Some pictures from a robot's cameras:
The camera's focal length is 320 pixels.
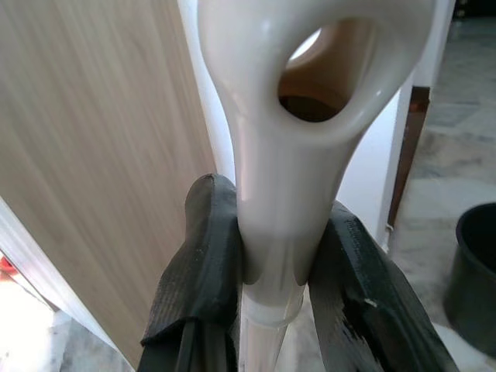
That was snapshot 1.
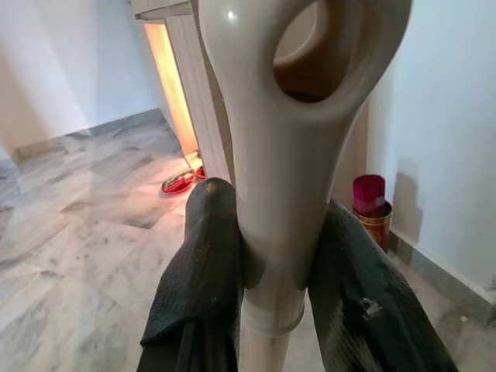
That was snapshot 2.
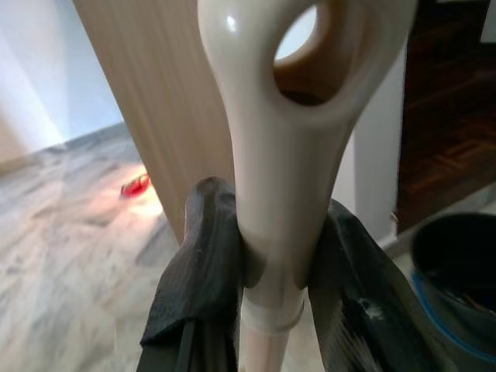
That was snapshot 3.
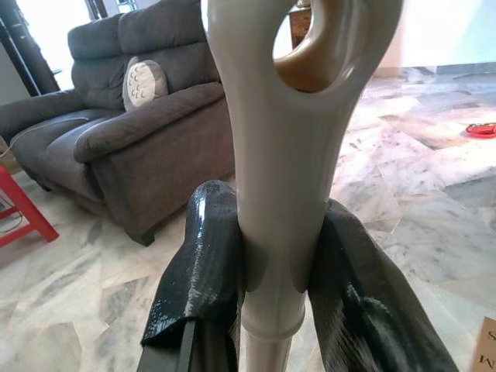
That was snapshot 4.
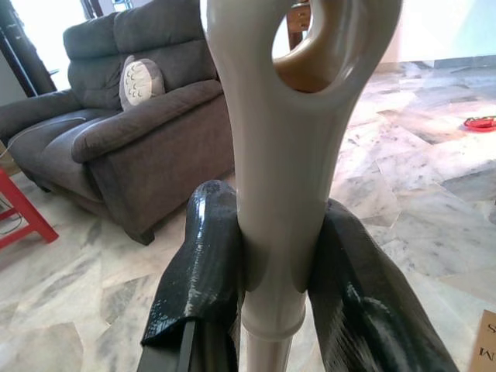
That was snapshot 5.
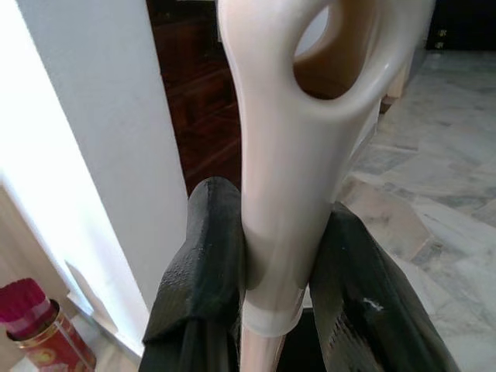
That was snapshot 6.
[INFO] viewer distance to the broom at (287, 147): 2 in
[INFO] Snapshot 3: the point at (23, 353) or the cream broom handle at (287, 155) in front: The cream broom handle at (287, 155)
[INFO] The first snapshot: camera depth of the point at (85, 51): 21 in
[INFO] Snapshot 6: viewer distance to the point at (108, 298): 28 in
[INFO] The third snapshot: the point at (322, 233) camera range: 3 in
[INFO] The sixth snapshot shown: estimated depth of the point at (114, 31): 15 in
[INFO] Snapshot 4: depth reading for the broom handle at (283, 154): 2 in
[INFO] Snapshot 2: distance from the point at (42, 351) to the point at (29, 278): 15 in
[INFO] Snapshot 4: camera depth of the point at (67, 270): 52 in
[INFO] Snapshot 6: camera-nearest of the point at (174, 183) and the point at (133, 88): The point at (133, 88)
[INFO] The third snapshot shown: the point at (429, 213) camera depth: 38 in
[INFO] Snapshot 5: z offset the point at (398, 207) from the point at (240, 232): 45 in
